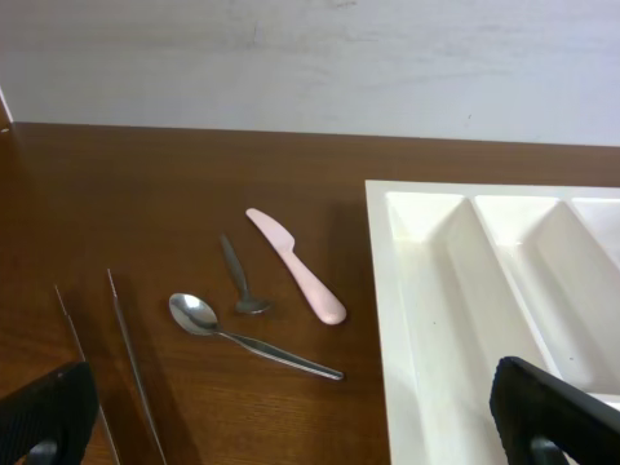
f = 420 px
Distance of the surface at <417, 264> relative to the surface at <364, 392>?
146 millimetres.
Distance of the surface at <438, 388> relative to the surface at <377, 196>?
165 millimetres.
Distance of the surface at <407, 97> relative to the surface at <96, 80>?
453 millimetres.
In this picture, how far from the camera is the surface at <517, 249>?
398 millimetres.
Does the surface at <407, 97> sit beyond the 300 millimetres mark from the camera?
Yes.
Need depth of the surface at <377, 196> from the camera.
372 millimetres.
